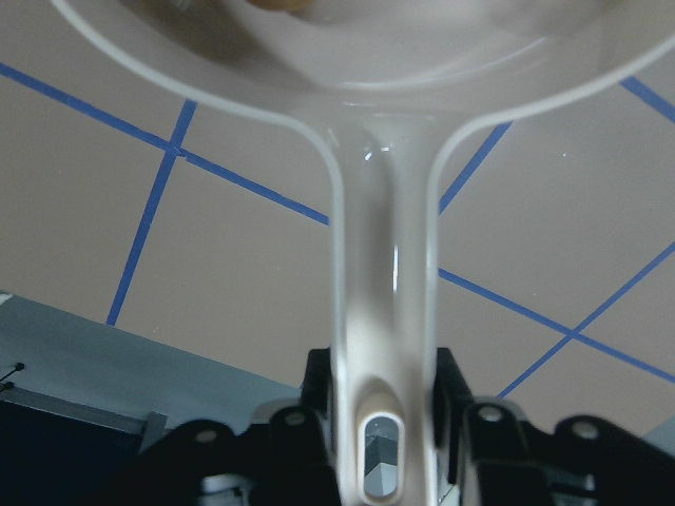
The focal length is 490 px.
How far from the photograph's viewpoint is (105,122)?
16.13 inches

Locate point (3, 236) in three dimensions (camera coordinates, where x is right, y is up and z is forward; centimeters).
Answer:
(-33.0, 1.5, 47.4)

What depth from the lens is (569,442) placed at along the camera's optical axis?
100mm

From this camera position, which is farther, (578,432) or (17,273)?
(17,273)

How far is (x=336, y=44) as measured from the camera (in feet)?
0.638

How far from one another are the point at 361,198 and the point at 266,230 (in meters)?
0.341

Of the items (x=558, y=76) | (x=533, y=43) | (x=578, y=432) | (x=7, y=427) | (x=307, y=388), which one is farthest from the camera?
(x=7, y=427)

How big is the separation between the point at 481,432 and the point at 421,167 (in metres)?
0.077

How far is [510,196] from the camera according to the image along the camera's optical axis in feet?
1.512

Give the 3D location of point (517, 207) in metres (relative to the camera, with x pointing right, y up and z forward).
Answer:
(0.162, 0.042, 0.468)

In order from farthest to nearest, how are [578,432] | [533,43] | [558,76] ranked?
[533,43] → [558,76] → [578,432]

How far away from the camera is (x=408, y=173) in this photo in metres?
0.145

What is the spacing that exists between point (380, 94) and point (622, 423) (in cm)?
68.5

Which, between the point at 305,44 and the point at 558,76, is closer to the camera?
the point at 558,76

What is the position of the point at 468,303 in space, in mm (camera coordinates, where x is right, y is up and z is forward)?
(134, -56, 540)

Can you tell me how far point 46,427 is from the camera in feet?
6.066

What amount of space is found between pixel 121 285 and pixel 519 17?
458 millimetres

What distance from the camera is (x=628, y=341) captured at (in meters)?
0.580

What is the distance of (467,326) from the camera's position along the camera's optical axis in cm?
56.1

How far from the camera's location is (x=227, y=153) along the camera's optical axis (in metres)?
0.428

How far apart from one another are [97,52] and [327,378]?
0.359 meters

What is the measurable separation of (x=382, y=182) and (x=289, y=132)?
0.290 meters
